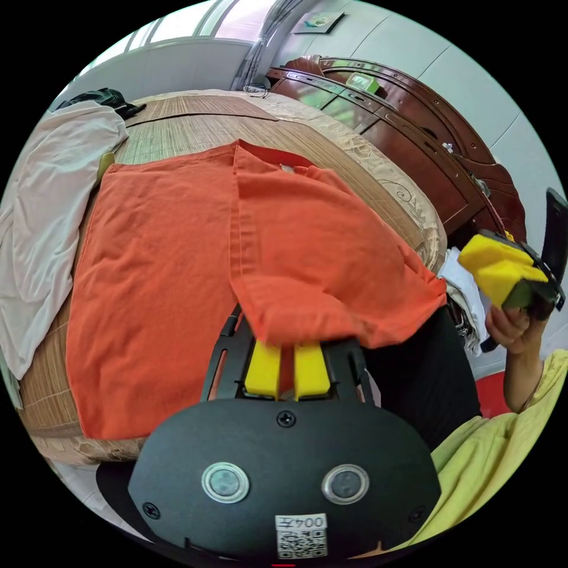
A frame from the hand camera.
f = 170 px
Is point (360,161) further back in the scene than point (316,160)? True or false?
True.
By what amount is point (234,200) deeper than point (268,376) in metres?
0.139 m.
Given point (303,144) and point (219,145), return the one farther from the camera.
Point (303,144).
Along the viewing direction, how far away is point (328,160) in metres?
0.434 m.
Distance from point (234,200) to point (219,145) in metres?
0.250 m.
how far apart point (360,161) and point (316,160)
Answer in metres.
0.288 m.
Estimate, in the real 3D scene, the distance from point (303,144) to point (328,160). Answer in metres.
0.105 m.
